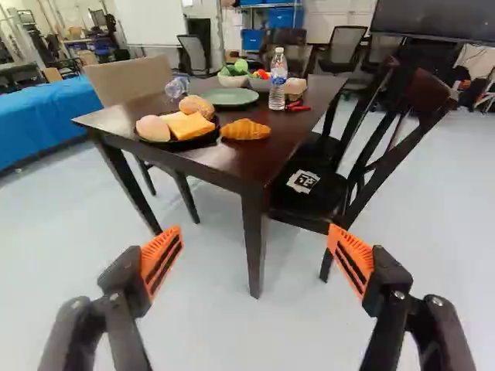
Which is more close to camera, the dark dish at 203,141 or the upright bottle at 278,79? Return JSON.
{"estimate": "dark dish"}
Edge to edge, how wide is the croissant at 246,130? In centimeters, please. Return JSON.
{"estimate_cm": 6.0}
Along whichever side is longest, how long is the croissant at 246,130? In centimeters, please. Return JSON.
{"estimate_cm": 14.2}
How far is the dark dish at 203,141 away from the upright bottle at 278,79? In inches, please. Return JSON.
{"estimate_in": 14.2}
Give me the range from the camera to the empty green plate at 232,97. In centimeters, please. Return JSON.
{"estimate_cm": 83.3}
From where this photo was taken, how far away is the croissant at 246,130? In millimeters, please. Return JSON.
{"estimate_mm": 507}
